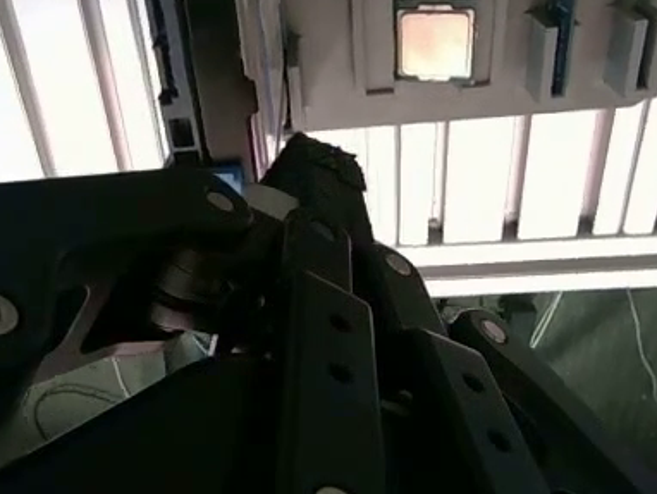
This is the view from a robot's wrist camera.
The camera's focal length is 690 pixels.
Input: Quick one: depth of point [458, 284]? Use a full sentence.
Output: The range from the camera to point [458, 284] is 39.3 cm.
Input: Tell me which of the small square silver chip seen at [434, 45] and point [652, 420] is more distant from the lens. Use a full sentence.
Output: Between the small square silver chip seen at [434, 45] and point [652, 420], the greater distance from the camera belongs to point [652, 420].
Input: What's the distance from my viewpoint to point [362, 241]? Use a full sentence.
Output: Point [362, 241] is at a depth of 13.0 cm.
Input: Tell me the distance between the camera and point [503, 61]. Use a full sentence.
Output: From the look of it, point [503, 61] is 30.6 cm from the camera.
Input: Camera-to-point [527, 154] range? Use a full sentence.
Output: The distance from the camera to point [527, 154] comes out to 35.2 cm.
